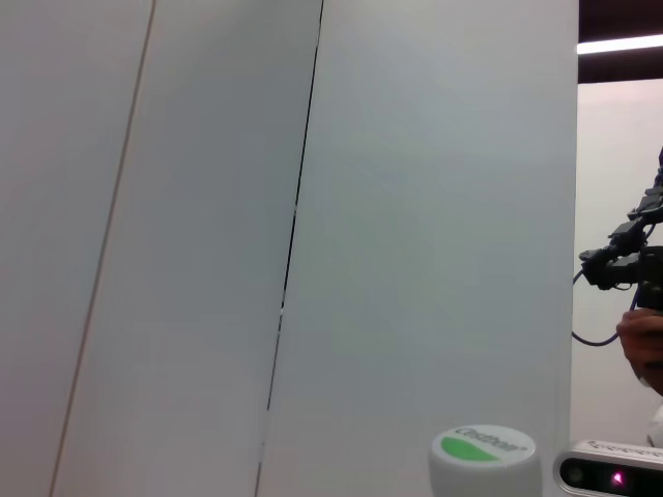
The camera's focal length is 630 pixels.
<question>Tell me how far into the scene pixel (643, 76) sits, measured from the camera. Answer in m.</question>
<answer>3.405 metres</answer>
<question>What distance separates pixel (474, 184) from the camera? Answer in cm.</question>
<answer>87.7 centimetres</answer>
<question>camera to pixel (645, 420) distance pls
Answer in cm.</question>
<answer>227.0 centimetres</answer>
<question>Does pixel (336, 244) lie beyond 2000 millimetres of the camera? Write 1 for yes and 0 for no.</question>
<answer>0</answer>
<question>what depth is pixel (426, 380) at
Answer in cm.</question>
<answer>83.3 centimetres</answer>
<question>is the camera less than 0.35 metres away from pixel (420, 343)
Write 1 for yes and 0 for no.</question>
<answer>0</answer>
